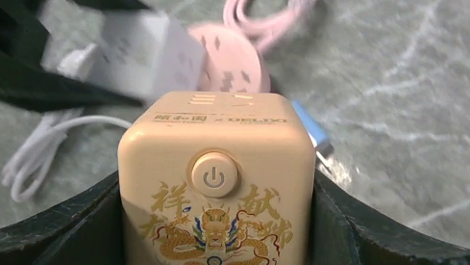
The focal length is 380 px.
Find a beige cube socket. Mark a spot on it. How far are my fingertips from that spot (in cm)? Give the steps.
Where the fingertips would meet: at (219, 169), depth ≈ 14.9 cm
Beige cube socket: at (216, 193), depth ≈ 10.4 cm
Forward = object depth - fingertip depth = 10.4 - 14.9 = -4.5 cm
Right of the fingertips ≈ 0.1 cm
Down from the fingertips ≈ 0.1 cm
Distance = sqrt(forward^2 + right^2 + down^2) = sqrt((-4.5)^2 + 0.1^2 + 0.1^2) = 4.5 cm
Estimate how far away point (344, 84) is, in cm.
32.5
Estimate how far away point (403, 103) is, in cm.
30.3
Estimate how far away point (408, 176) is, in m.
0.284
